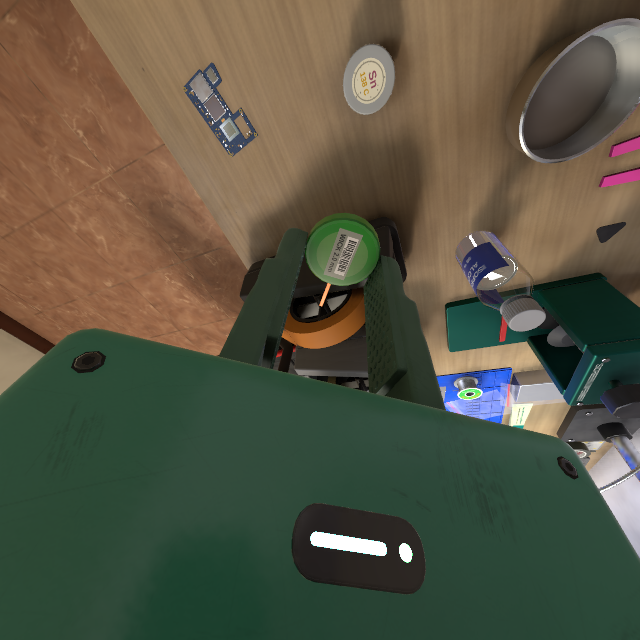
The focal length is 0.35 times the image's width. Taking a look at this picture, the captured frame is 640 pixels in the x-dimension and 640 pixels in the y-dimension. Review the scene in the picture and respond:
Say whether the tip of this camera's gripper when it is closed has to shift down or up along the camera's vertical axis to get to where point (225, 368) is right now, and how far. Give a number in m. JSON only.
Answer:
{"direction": "down", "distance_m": 0.048}

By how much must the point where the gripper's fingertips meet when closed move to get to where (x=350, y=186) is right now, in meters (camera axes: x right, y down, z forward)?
(0.024, -0.113, 0.146)

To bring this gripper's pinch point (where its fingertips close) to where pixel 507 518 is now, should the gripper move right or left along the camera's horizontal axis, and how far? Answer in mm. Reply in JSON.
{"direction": "right", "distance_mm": 21}

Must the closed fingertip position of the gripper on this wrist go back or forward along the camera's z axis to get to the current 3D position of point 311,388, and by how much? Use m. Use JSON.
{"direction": "back", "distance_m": 0.091}

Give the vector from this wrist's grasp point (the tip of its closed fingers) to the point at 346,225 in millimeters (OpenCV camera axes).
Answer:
(1, -3, -28)

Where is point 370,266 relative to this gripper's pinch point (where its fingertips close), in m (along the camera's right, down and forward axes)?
(0.015, 0.012, -0.015)

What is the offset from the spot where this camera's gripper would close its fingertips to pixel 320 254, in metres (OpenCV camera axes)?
(-0.010, 0.007, -0.017)

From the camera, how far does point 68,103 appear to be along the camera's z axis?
2.871 ft

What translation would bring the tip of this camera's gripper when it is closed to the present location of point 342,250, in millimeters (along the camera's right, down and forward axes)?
(0, 6, -20)

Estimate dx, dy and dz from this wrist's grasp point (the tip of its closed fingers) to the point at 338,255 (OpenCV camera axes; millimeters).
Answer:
(-2, 7, -18)

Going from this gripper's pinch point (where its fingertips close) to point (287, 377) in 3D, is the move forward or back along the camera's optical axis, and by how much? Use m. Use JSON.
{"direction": "back", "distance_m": 0.091}

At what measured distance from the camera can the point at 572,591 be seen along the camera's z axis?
38mm

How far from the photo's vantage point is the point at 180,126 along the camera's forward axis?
26.2cm

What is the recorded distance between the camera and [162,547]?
0.096ft

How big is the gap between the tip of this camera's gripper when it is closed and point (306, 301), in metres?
0.186

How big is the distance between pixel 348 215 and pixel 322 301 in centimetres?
5.4

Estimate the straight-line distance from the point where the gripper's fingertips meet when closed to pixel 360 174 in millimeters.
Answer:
186

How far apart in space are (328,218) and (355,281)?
0.035 meters

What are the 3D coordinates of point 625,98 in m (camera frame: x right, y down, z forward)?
(0.245, -0.178, 0.201)

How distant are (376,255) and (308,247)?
0.109 ft
